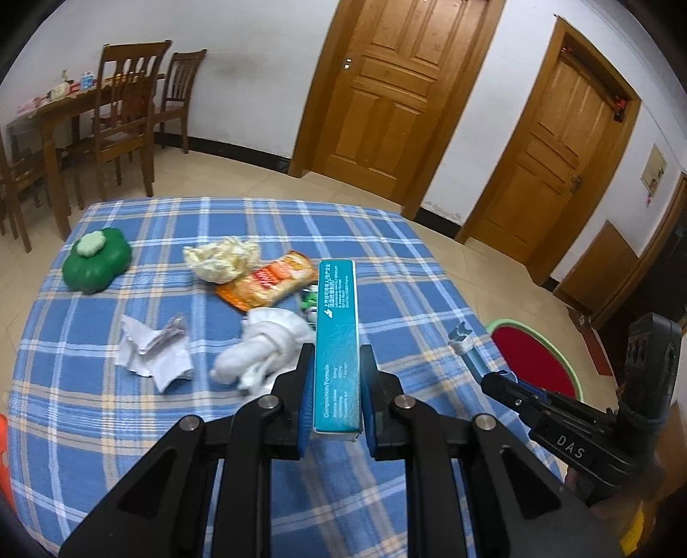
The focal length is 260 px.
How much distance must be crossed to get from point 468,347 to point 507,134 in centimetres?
178.0

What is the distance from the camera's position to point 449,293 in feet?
1.15

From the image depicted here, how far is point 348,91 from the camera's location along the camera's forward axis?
1527 mm

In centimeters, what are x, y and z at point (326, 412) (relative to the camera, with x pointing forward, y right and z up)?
(9.2, -0.5, -4.8)

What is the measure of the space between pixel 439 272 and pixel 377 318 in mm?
161

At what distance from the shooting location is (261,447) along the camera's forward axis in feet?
0.18

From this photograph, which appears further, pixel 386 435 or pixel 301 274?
pixel 301 274

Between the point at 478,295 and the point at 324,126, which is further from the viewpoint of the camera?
the point at 324,126

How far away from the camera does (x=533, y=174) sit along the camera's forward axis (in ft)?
5.03

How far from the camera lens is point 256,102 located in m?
1.50

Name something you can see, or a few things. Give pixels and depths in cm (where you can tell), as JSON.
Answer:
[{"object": "white bag", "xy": [266, 344], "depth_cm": 17.6}, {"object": "teal box", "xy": [336, 344], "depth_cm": 11.0}, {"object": "snack pack", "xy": [271, 286], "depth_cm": 24.4}, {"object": "table", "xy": [129, 429]}]

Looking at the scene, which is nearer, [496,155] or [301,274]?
[301,274]

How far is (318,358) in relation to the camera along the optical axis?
0.348 feet

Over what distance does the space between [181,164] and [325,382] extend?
7.084 feet

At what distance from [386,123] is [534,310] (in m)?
1.74

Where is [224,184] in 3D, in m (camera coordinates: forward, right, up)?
(1.518, -0.757, 0.654)

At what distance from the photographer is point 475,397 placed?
9.17 inches

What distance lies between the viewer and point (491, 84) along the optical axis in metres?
1.08
